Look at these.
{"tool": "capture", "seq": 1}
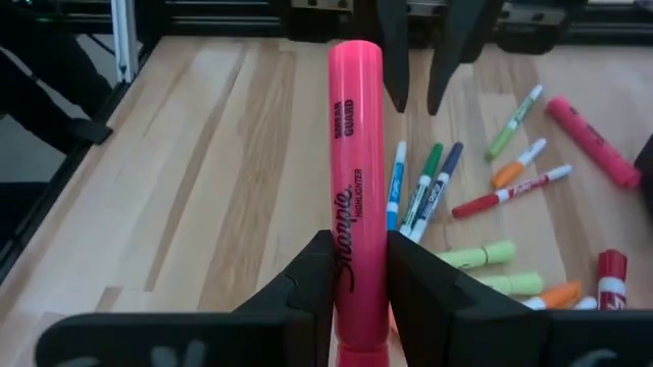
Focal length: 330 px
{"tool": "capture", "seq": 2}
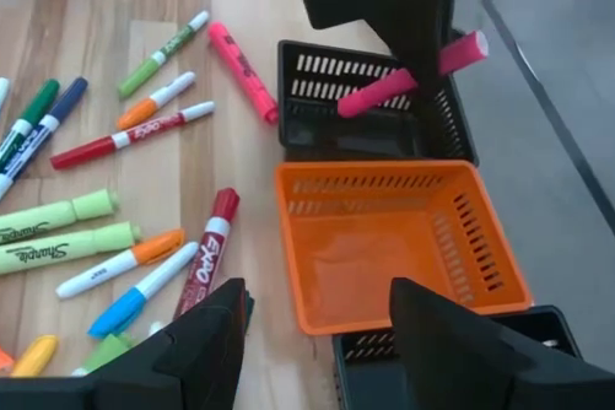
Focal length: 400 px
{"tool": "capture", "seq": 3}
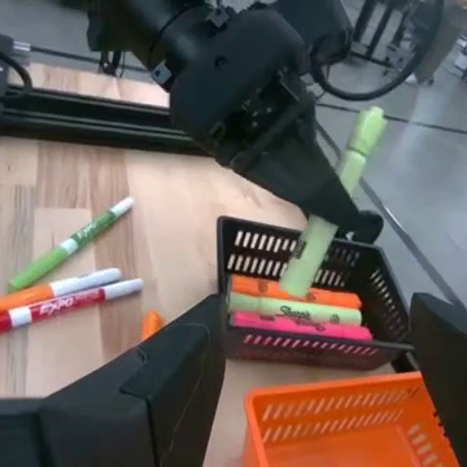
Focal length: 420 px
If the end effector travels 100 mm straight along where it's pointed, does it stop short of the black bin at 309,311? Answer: yes
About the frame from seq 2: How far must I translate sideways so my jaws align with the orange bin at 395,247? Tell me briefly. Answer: Looks like 80 mm to the right.
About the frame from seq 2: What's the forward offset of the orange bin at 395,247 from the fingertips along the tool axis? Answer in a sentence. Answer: The orange bin at 395,247 is 190 mm ahead.
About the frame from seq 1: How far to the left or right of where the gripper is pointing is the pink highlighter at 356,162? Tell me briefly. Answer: Close to 2 mm to the left.
